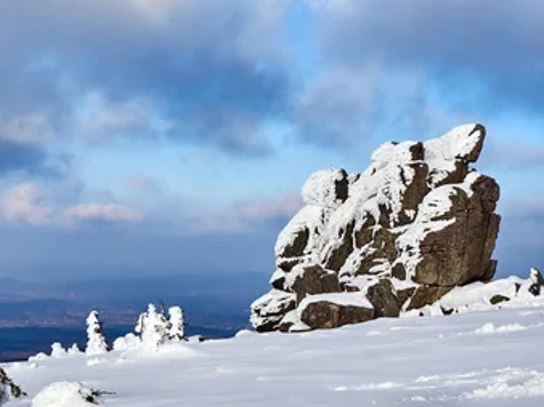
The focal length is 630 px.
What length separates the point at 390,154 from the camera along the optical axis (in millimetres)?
51698

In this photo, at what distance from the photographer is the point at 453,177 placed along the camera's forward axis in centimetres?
4758

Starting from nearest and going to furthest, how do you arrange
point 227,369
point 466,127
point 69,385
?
point 69,385
point 227,369
point 466,127

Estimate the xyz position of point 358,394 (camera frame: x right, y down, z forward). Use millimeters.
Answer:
(1683, 3760, 12738)

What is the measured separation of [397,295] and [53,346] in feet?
75.6

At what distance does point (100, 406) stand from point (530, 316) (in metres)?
23.3

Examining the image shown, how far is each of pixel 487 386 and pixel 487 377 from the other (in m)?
1.48

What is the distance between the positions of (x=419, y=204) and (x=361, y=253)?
18.4ft

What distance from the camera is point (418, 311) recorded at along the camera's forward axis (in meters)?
42.8

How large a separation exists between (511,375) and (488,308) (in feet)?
86.4

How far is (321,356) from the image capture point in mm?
20487

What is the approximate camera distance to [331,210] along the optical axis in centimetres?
5357

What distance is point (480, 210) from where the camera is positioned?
150 feet

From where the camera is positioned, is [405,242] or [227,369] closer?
[227,369]

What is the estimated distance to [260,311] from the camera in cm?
4780

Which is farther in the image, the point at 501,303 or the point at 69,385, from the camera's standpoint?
the point at 501,303

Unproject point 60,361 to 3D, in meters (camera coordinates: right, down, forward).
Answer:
(-9.02, 6.75, 26.53)

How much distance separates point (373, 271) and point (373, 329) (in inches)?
717

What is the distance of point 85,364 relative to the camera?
24158 millimetres

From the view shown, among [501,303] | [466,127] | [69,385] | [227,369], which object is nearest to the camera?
[69,385]

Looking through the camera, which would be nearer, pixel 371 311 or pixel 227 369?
pixel 227 369

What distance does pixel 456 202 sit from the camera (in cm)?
4469

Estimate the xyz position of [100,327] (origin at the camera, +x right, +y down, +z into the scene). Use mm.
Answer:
(-10424, 7564, 37978)
